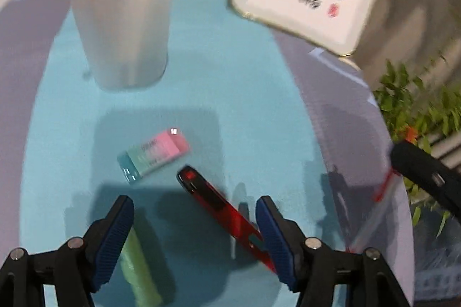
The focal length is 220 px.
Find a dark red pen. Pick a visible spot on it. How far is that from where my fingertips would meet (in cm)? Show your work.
Where the fingertips would meet: pixel (197, 200), depth ≈ 13.1 cm
Dark red pen: pixel (206, 194), depth ≈ 14.1 cm
Forward = object depth - fingertip depth = 14.1 - 13.1 = 1.0 cm
Right of the fingertips ≈ 0.5 cm
Down from the fingertips ≈ -0.1 cm
Distance = √(forward² + right² + down²) = √(1.0² + 0.5² + (-0.1)²) = 1.1 cm
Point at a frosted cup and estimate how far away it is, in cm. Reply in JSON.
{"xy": [122, 21], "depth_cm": 10.8}
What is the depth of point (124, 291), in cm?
10.9
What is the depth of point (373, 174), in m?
0.18
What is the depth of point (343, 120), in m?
0.20
